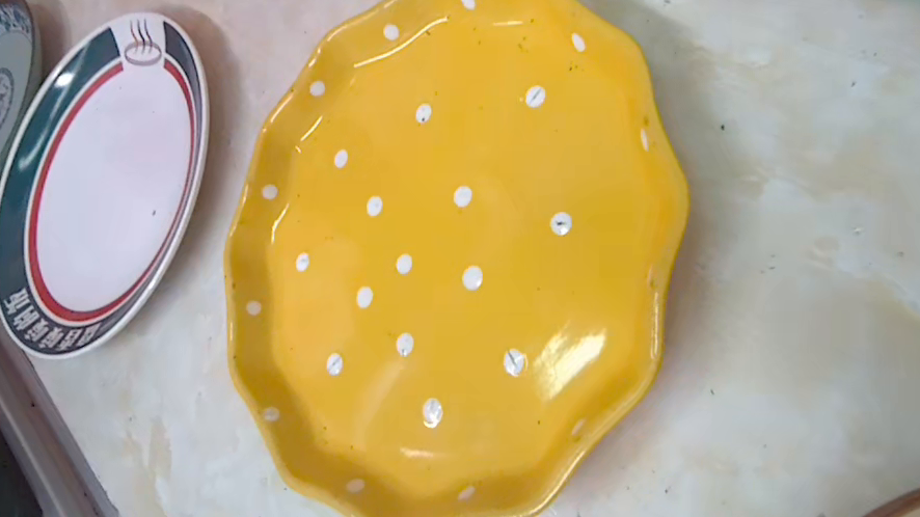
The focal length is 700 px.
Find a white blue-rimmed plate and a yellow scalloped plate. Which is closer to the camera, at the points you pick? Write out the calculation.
White blue-rimmed plate: at (103, 174), depth ≈ 39.7 cm
Yellow scalloped plate: at (462, 210), depth ≈ 26.9 cm
Comparison: 26.9 < 39.7
Closer: yellow scalloped plate
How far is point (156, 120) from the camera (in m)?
0.39
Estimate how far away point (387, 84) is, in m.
0.30
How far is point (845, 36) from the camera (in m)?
0.22
